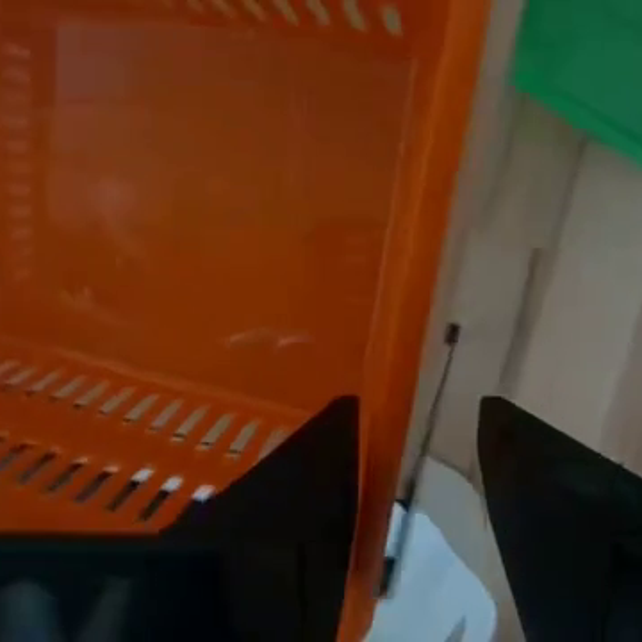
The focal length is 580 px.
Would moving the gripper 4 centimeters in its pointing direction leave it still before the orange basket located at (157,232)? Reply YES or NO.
YES.

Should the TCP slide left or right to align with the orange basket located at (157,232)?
left

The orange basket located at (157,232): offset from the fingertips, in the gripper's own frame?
Left 7.7 centimeters, up 2.2 centimeters, forward 7.8 centimeters.

